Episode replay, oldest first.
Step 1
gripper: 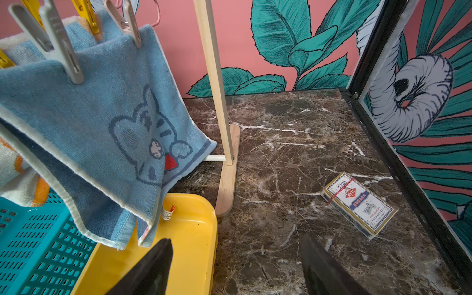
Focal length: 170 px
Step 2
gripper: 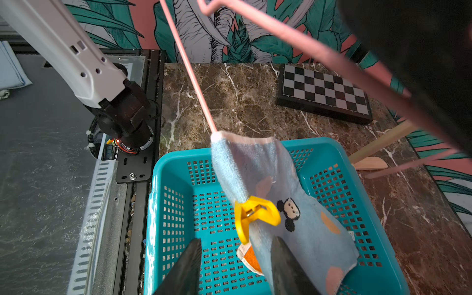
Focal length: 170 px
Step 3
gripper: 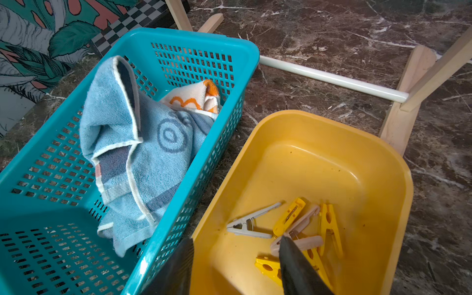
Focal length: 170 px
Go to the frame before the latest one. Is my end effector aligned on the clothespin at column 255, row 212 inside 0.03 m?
Yes
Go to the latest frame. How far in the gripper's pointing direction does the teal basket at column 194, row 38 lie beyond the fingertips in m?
0.211
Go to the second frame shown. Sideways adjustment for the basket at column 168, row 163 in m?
left: 0.110
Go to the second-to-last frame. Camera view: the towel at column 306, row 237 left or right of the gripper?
right
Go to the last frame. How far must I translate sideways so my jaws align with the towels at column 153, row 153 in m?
left: 0.100
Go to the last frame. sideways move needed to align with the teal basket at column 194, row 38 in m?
left: 0.057
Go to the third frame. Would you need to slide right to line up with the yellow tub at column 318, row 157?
Yes
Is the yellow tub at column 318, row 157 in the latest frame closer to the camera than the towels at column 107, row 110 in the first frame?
No
